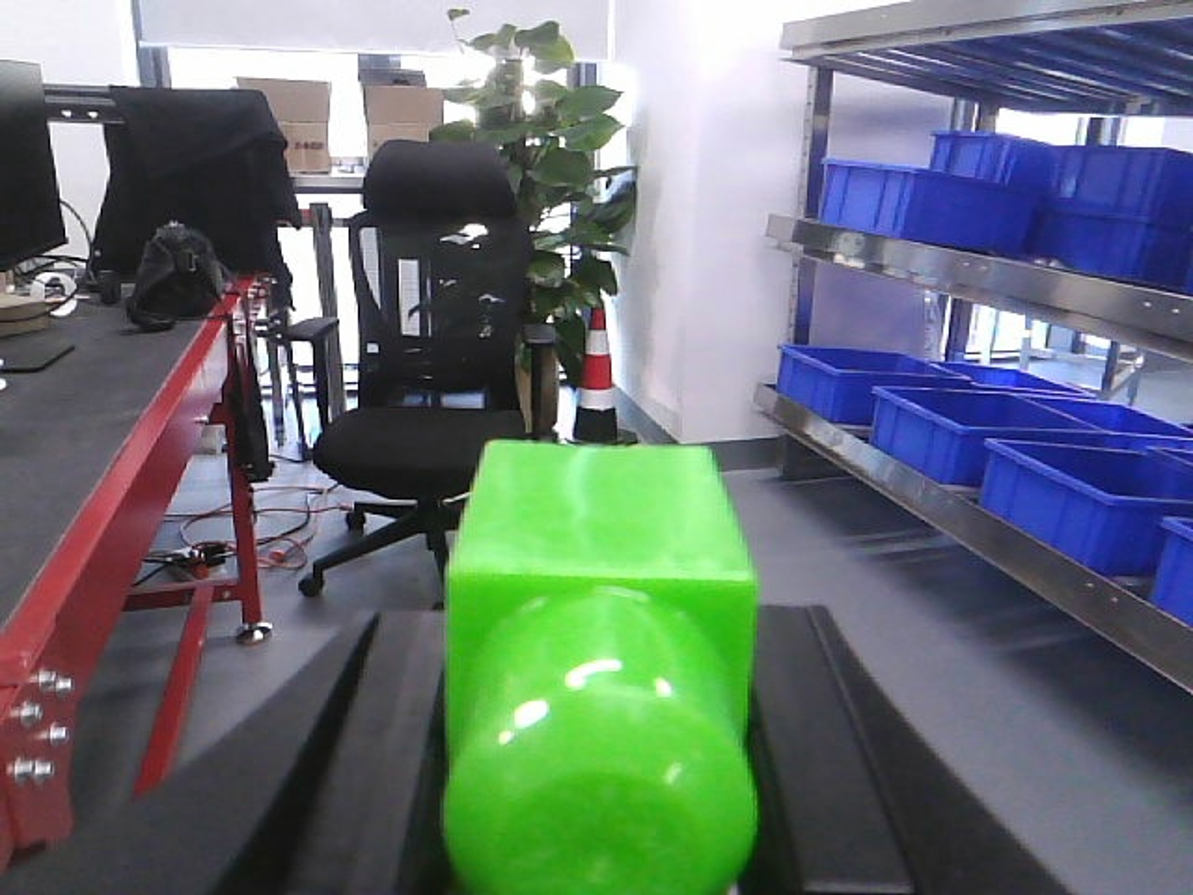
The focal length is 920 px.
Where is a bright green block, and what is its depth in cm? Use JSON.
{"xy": [601, 562], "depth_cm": 9.0}
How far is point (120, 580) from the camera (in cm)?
91.0
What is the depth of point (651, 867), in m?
0.077
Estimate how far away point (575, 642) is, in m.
0.083
